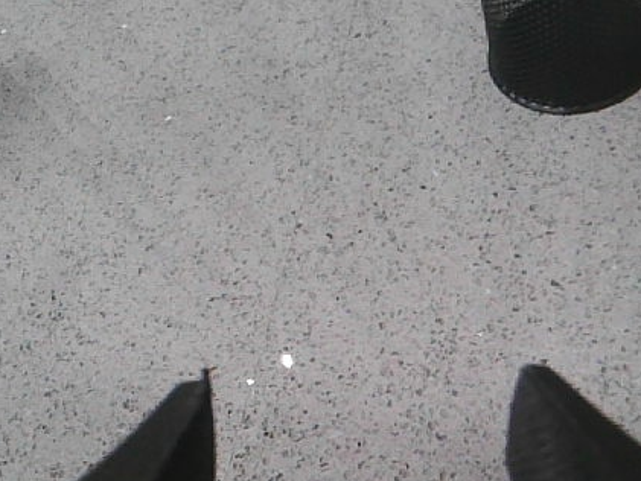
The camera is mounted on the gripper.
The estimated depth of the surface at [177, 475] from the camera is 9 cm.
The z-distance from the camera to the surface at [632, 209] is 31 cm.
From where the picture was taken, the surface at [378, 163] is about 36 cm away.
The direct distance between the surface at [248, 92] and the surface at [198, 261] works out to 11 cm.
